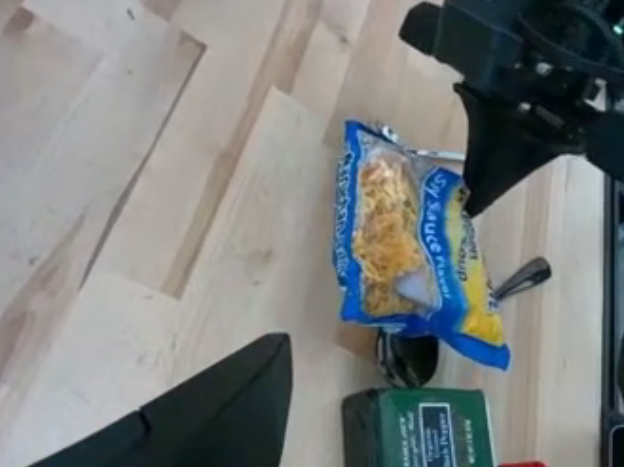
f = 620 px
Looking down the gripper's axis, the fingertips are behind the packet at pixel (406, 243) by 22.7 centimetres.
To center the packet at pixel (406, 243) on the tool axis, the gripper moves 0.8 centimetres to the left and 5.9 centimetres down.
